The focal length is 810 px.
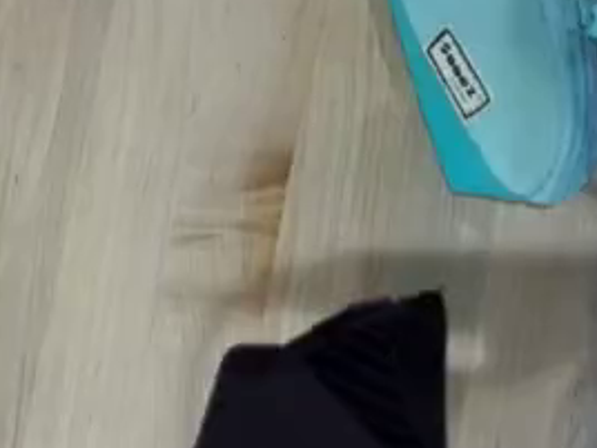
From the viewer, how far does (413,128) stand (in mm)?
351

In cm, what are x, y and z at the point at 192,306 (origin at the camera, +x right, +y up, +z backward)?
(-4.4, -3.6, -36.1)

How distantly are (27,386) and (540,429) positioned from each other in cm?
21.9

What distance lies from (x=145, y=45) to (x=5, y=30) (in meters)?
0.063

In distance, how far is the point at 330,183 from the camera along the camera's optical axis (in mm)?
355

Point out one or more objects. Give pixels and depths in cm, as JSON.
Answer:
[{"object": "bag", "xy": [488, 45], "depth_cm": 28.9}]

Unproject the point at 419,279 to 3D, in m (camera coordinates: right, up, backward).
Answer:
(0.052, -0.024, -0.344)

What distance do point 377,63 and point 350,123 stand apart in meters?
0.029

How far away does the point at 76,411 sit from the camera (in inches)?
14.39

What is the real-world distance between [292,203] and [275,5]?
0.088 meters

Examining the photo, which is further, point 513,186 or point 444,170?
point 444,170

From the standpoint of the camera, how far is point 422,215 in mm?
346

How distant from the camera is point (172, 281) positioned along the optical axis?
0.364 metres

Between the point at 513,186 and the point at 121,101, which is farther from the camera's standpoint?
the point at 121,101

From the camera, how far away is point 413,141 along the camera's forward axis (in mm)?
350

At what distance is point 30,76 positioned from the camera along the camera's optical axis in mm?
386

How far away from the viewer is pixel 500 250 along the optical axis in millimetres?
338

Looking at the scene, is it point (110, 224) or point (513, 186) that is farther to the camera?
point (110, 224)
